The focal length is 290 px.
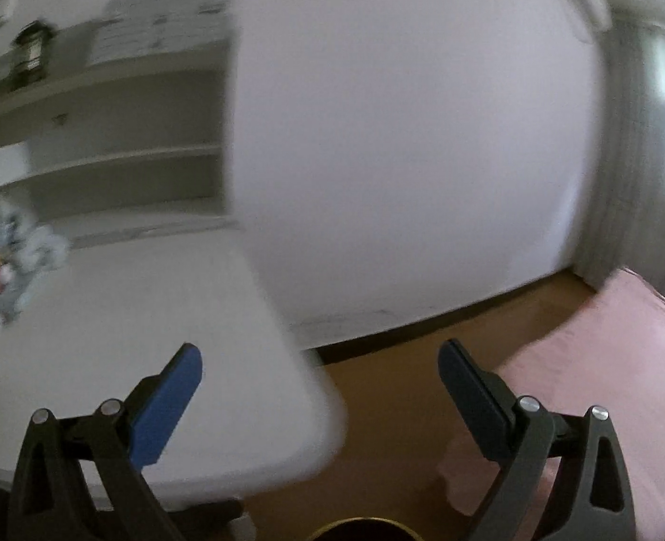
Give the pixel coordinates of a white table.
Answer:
(140, 333)

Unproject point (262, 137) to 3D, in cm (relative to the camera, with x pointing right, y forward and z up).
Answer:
(-15.7, 59.4, 29.8)

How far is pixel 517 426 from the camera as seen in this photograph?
0.208 feet

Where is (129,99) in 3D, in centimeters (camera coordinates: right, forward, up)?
(-44.2, 43.6, 37.1)

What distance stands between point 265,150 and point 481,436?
0.661 m

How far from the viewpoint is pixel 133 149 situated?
503mm

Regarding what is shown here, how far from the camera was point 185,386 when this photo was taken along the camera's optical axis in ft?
0.304

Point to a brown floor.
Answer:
[396,381]

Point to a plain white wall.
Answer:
[405,144]

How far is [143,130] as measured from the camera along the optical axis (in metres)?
0.494

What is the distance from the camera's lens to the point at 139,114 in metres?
0.469

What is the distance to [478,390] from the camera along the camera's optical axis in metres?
0.081

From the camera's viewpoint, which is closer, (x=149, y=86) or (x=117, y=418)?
(x=117, y=418)

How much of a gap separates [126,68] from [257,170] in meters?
0.402

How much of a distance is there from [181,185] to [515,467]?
28.91 inches

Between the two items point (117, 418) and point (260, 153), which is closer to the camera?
point (117, 418)

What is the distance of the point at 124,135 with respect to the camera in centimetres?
47.5

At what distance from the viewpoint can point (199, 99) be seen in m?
0.523

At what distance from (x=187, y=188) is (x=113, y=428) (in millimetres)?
676
